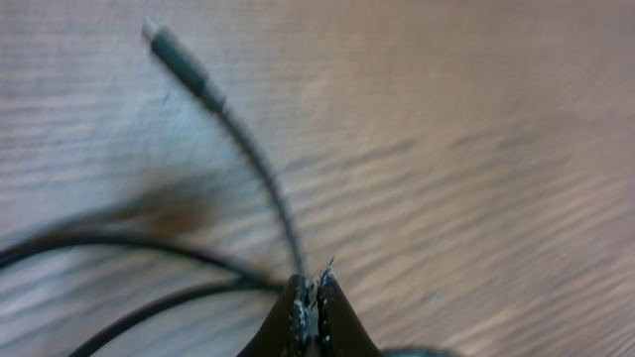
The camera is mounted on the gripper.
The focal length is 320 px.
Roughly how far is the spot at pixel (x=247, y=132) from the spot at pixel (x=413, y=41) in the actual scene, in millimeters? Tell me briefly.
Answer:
I get 110 mm.
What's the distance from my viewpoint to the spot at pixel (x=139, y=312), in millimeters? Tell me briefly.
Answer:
It's 122 mm away.
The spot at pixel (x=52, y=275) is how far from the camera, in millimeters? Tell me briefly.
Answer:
The depth is 112 mm.
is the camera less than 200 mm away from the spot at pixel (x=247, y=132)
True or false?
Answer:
True
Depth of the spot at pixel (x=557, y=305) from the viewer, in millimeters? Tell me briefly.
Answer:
Roughly 227 mm from the viewpoint.
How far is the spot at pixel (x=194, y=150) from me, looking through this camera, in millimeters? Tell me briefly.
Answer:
Around 133 mm.
